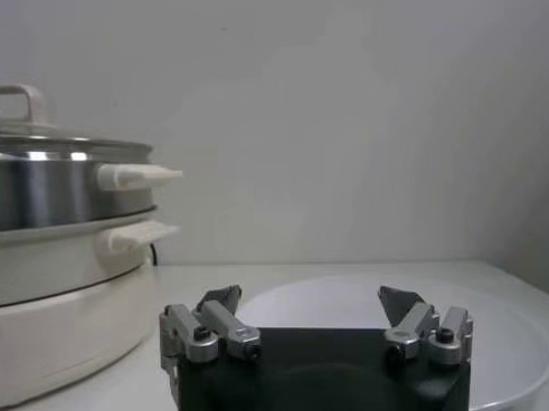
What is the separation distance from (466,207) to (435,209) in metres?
0.063

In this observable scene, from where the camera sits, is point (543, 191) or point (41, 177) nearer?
point (41, 177)

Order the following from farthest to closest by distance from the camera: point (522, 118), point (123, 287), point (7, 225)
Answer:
1. point (522, 118)
2. point (123, 287)
3. point (7, 225)

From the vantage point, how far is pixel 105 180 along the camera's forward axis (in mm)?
336

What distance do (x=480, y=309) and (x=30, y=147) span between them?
0.492 m

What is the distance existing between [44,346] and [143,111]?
0.528m

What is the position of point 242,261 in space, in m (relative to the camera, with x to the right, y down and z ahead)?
(-0.065, 0.116, 0.756)

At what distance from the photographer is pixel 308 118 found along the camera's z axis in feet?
2.341

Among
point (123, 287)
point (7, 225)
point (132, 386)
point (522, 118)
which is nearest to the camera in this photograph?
point (7, 225)

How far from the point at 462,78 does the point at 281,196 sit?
417mm

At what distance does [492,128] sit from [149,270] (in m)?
0.667

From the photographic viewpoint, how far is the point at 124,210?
36.9cm

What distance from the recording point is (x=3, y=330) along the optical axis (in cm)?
29.2

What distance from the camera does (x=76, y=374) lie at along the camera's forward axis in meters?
0.333

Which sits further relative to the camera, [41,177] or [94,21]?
[94,21]

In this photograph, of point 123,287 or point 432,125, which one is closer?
point 123,287

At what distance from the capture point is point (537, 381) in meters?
0.251

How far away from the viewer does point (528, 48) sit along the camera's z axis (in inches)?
26.23

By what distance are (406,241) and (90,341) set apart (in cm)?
58.8

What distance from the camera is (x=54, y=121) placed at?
752mm

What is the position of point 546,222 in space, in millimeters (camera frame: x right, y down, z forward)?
(552, 35, 708)

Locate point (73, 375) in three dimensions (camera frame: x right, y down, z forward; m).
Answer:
(-0.177, 0.151, 0.330)

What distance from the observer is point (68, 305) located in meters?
0.322
